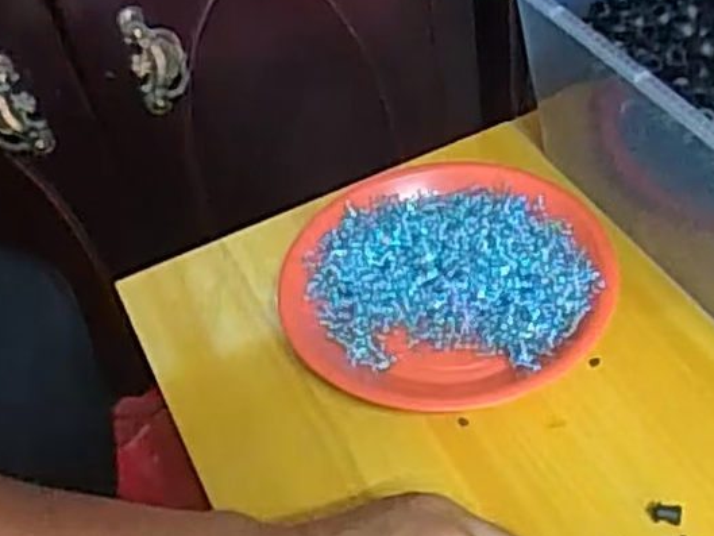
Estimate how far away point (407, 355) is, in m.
0.545
